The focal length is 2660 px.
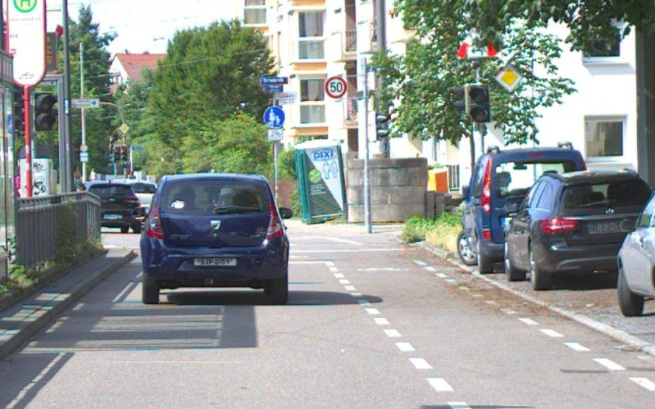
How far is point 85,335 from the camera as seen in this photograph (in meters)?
24.8

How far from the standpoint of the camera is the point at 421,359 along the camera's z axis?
2167 cm

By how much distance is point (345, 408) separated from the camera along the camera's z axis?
17367 millimetres

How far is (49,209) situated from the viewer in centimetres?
3148

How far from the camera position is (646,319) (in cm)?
2689

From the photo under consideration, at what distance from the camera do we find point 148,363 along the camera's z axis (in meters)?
21.2

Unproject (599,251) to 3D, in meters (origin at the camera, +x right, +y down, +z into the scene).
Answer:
(3.32, 0.57, 32.61)

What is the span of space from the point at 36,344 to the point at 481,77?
35711mm

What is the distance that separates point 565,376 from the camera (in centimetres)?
1995

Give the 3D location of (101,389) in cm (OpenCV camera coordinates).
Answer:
(-159, 130, 1875)

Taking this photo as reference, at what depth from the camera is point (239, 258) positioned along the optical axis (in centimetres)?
2944

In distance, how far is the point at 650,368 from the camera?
2078 centimetres

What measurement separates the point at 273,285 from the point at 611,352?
8.33 meters

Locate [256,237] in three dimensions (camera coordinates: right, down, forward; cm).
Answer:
(-80, 37, 2972)
